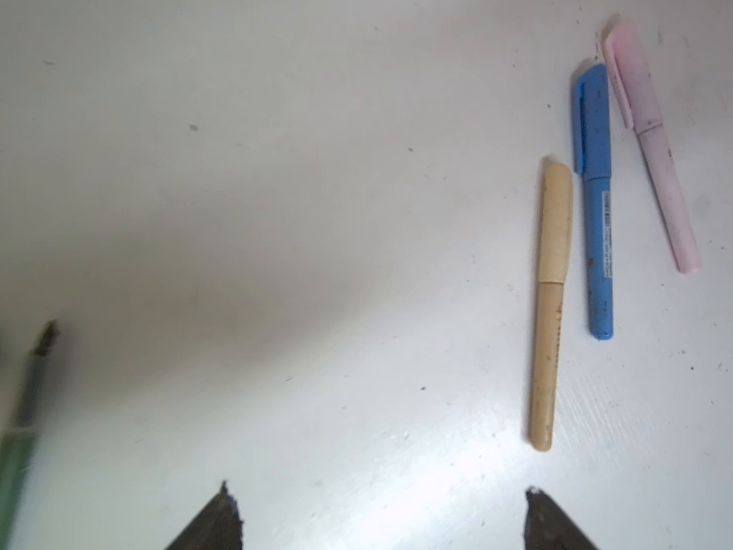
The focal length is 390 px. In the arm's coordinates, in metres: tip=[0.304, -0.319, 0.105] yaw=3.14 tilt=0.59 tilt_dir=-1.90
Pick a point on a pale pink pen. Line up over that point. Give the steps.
Pale pink pen: pixel (629, 73)
Spot straight below the gripper: (337, 424)
Offset right in the picture ≈ 0.159 m
Offset up in the picture ≈ 0.172 m
Picture right, in the arm's axes = (cos(yaw), sin(yaw)) = (cos(3.14), sin(3.14)) = (-1.000, 0.002)
Picture up, in the arm's axes = (-sin(yaw), cos(yaw)) = (-0.002, -1.000)
Move = offset right * picture right + offset up * picture up = 0.159 * (-1.000, 0.002) + 0.172 * (-0.002, -1.000) = (-0.159, -0.172) m
Target = tip + move = (0.304, -0.319) + (-0.159, -0.172) = (0.145, -0.491) m
Length of the move = sqrt((-0.159)^2 + (-0.172)^2) = 0.234 m
Lined up before the move (within 0.02 m)? 0.234 >= 0.02, so no
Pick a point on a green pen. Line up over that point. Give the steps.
Green pen: pixel (13, 456)
Spot straight below the gripper: (337, 424)
Offset right in the picture ≈ -0.128 m
Offset up in the picture ≈ -0.004 m
Picture right, in the arm's axes = (cos(yaw), sin(yaw)) = (cos(3.14), sin(3.14)) = (-1.000, 0.002)
Picture up, in the arm's axes = (-sin(yaw), cos(yaw)) = (-0.002, -1.000)
Move = offset right * picture right + offset up * picture up = -0.128 * (-1.000, 0.002) + (-0.004) * (-0.002, -1.000) = (0.128, 0.004) m
Target = tip + move = (0.304, -0.319) + (0.128, 0.004) = (0.432, -0.315) m
Length of the move = sqrt(0.128^2 + 0.004^2) = 0.128 m
Lined up before the move (within 0.02 m)? 0.128 >= 0.02, so no
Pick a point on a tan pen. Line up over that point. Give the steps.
Tan pen: pixel (555, 244)
Spot straight below the gripper: (337, 424)
Offset right in the picture ≈ 0.111 m
Offset up in the picture ≈ 0.082 m
Picture right, in the arm's axes = (cos(yaw), sin(yaw)) = (cos(3.14), sin(3.14)) = (-1.000, 0.002)
Picture up, in the arm's axes = (-sin(yaw), cos(yaw)) = (-0.002, -1.000)
Move = offset right * picture right + offset up * picture up = 0.111 * (-1.000, 0.002) + 0.082 * (-0.002, -1.000) = (-0.111, -0.082) m
Target = tip + move = (0.304, -0.319) + (-0.111, -0.082) = (0.193, -0.401) m
Length of the move = sqrt((-0.111)^2 + (-0.082)^2) = 0.138 m
Lined up before the move (within 0.02 m)? 0.138 >= 0.02, so no
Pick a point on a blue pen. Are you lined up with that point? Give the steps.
Blue pen: pixel (590, 90)
Spot straight below the gripper: (337, 424)
Offset right in the picture ≈ 0.133 m
Offset up in the picture ≈ 0.160 m
Picture right, in the arm's axes = (cos(yaw), sin(yaw)) = (cos(3.14), sin(3.14)) = (-1.000, 0.002)
Picture up, in the arm's axes = (-sin(yaw), cos(yaw)) = (-0.002, -1.000)
Move = offset right * picture right + offset up * picture up = 0.133 * (-1.000, 0.002) + 0.160 * (-0.002, -1.000) = (-0.133, -0.160) m
Target = tip + move = (0.304, -0.319) + (-0.133, -0.160) = (0.171, -0.479) m
Length of the move = sqrt((-0.133)^2 + (-0.160)^2) = 0.208 m
Lined up (within 0.02 m)? 0.208 >= 0.02, so no
